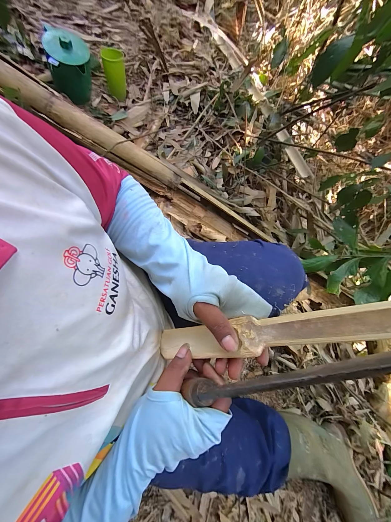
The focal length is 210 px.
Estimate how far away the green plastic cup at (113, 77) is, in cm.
76.7
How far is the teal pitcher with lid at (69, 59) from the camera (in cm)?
72.0
